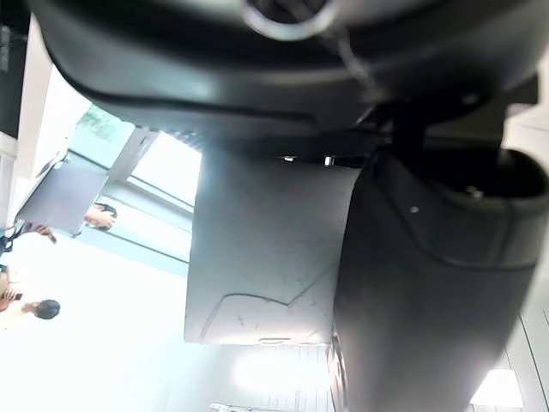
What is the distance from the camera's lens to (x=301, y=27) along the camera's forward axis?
40mm

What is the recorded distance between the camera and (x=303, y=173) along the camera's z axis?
8.3 cm

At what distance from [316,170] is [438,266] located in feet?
0.157

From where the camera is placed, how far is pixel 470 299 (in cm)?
4.6

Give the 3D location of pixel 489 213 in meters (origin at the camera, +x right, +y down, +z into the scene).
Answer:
(0.032, -0.001, 0.041)

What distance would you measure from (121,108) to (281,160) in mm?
44

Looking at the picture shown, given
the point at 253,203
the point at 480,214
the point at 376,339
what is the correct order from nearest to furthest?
1. the point at 480,214
2. the point at 376,339
3. the point at 253,203

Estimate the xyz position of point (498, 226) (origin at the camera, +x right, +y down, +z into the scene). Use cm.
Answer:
(3.4, 0.1, 4.1)

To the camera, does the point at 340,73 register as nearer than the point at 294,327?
Yes

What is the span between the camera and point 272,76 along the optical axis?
44 millimetres

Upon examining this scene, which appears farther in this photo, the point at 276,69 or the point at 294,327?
the point at 294,327

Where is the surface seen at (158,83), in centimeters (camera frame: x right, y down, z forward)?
(-2.3, -2.5, 4.7)

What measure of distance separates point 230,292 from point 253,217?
0.026 metres

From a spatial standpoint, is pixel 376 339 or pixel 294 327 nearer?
pixel 376 339

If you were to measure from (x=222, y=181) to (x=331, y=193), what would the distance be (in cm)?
3.5

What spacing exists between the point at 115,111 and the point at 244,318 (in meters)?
0.068

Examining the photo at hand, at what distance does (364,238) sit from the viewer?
6.4 cm

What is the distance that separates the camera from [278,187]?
3.25 inches

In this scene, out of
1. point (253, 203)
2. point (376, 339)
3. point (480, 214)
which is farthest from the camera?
point (253, 203)

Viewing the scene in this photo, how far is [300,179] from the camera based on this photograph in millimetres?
83

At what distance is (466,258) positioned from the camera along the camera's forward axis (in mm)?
43

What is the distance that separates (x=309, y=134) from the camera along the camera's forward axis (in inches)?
2.40

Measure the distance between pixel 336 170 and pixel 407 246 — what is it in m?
0.041
